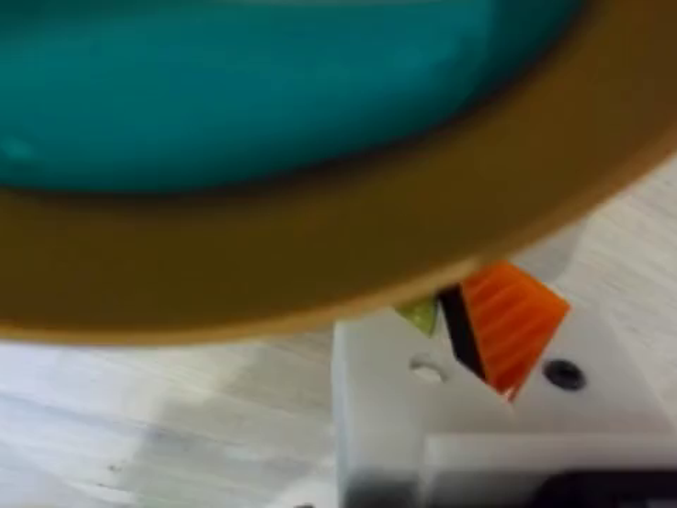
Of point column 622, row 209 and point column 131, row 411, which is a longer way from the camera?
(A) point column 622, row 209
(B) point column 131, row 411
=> (B)
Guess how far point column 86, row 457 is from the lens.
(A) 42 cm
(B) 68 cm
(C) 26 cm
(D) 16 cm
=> (C)
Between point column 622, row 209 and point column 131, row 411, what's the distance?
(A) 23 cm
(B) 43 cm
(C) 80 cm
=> (A)
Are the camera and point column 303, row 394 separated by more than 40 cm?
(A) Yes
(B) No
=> (B)
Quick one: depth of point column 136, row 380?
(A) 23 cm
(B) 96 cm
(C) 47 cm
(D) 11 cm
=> (A)
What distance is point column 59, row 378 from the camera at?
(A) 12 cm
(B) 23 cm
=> (B)
